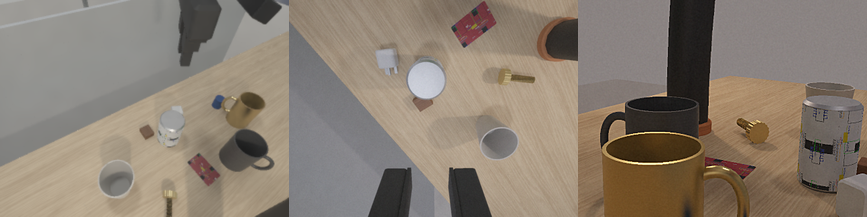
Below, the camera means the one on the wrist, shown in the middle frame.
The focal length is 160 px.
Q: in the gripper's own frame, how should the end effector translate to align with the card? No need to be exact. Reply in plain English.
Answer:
4 inches to the right and 4 inches up in the gripper frame.
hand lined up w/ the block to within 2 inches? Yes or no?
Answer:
no
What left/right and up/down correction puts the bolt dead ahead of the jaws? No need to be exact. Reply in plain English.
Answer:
7 inches to the right and 0 inches up to line up with the bolt.
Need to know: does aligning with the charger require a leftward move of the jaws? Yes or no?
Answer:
yes
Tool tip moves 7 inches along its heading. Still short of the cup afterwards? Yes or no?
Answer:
yes
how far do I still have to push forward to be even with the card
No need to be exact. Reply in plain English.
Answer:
Roughly 13 inches ahead of the tips.
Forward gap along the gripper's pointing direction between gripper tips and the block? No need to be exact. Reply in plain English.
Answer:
12 inches.
